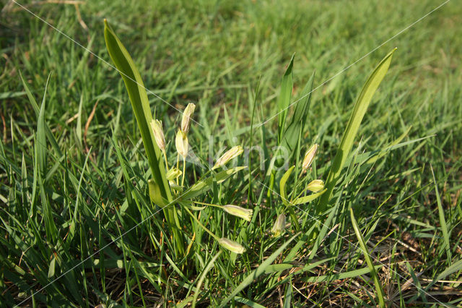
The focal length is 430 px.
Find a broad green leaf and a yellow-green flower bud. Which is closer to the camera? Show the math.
Broad green leaf: pixel (143, 123), depth ≈ 24.1 cm
Yellow-green flower bud: pixel (229, 156), depth ≈ 26.8 cm
Depths: 24.1 < 26.8
Closer: broad green leaf
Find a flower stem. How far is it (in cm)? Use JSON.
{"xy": [201, 225], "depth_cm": 24.5}
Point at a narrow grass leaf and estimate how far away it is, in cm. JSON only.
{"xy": [442, 221], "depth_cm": 30.4}
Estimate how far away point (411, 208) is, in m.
0.364
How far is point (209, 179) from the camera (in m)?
0.266
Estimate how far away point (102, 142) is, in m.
0.412
